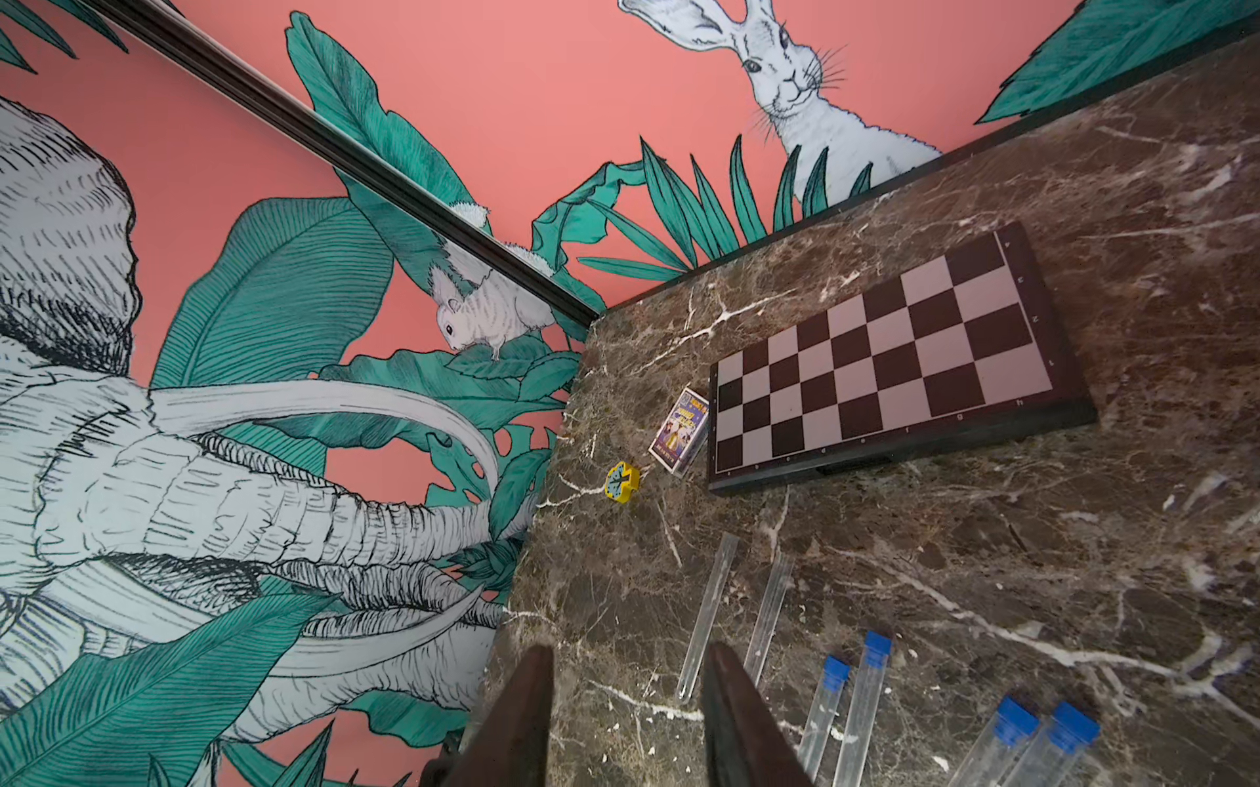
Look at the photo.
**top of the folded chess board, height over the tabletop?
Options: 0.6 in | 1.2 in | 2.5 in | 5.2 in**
1.2 in

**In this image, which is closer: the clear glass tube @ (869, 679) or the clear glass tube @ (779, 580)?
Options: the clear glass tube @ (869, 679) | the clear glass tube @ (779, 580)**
the clear glass tube @ (869, 679)

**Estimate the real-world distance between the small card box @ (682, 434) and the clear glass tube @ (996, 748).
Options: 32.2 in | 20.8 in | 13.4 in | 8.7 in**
13.4 in

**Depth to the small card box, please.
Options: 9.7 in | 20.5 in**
20.5 in

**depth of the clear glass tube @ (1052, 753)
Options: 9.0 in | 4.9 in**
9.0 in

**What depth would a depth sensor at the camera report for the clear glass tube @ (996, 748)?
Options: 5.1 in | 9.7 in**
9.7 in

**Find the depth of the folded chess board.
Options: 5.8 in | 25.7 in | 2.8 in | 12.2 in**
12.2 in

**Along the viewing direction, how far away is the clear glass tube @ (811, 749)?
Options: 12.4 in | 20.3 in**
12.4 in

